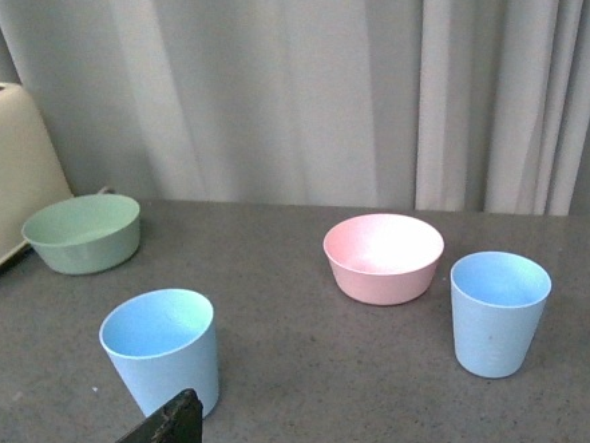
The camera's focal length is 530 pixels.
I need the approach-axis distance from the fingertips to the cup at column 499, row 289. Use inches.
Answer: 12.6 in
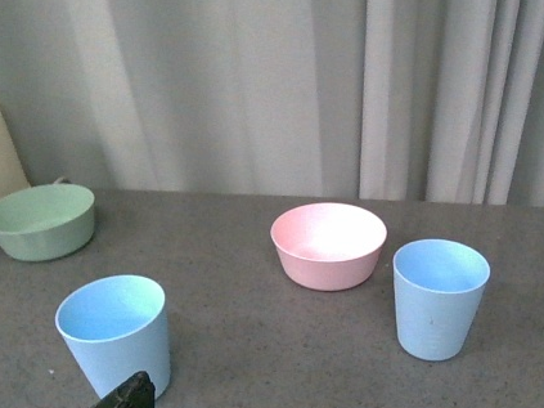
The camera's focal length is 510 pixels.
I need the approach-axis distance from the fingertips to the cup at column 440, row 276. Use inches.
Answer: 12.6 in
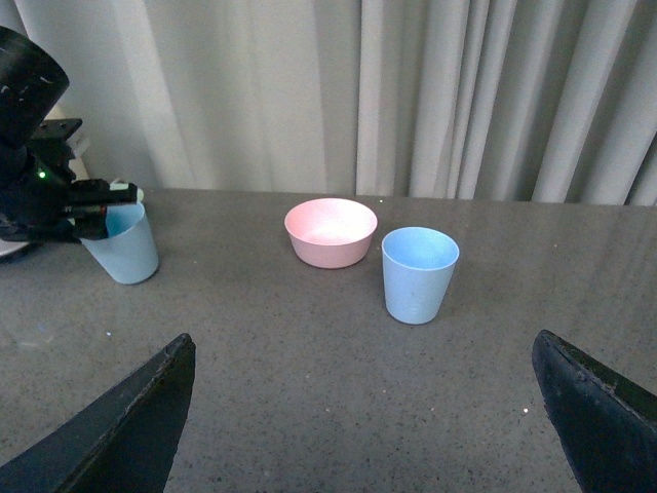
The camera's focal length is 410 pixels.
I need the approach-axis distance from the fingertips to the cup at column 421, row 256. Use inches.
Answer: 12.5 in
